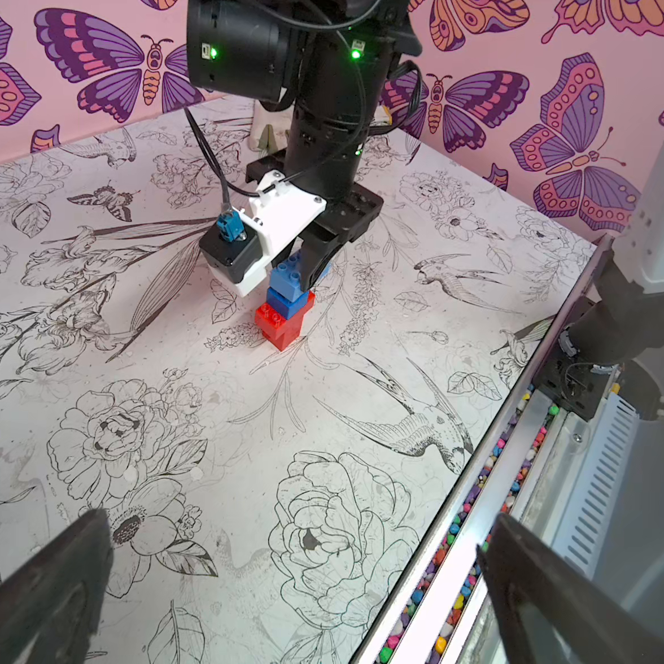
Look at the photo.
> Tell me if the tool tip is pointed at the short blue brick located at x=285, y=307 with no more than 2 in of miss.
no
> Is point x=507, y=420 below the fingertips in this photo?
no
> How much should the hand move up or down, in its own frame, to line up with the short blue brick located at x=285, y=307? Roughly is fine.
down: 3 in
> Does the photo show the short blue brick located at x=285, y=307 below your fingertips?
no
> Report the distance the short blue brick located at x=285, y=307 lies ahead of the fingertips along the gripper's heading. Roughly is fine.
~11 in
